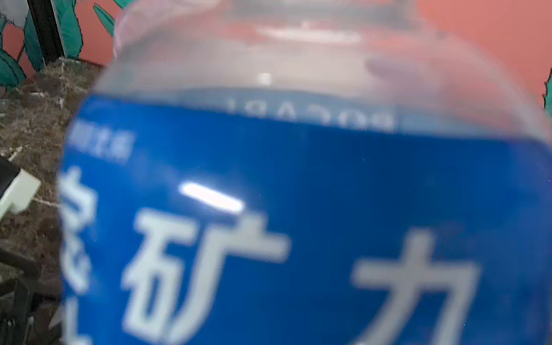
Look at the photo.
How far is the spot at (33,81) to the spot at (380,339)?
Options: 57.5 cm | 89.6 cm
89.6 cm

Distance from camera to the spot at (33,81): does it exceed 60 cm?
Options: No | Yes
Yes

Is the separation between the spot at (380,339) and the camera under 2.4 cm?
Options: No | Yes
No

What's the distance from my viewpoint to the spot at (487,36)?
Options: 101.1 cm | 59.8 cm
59.8 cm

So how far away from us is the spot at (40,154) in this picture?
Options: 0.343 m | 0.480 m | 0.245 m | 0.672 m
0.672 m

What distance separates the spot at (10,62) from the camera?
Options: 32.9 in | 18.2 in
32.9 in

